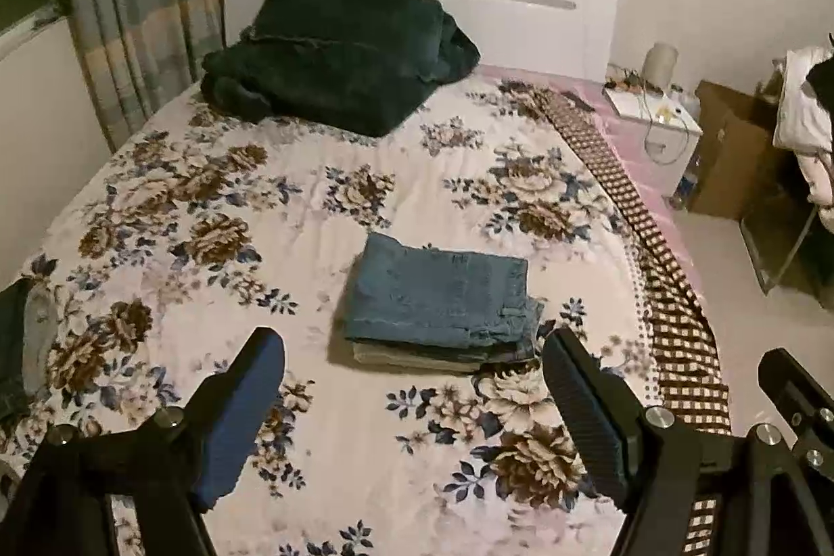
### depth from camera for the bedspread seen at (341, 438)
61.8 cm

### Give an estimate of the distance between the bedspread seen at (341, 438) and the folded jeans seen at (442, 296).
30.9 cm

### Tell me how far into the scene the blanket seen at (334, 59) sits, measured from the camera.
131.6 cm

